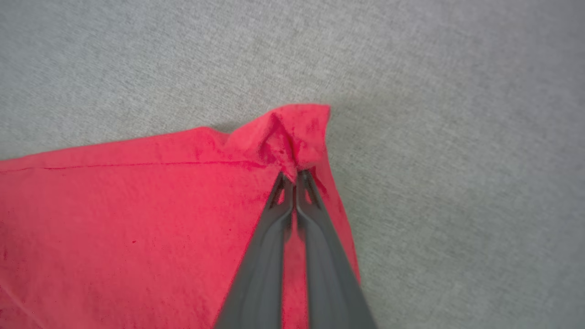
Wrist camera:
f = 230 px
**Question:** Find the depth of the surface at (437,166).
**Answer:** 13.1 centimetres.

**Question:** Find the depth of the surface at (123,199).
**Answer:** 13.7 centimetres.

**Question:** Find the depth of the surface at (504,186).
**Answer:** 13.0 centimetres.

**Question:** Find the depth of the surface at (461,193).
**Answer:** 13.1 centimetres.

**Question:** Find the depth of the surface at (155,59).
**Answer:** 13.8 centimetres.

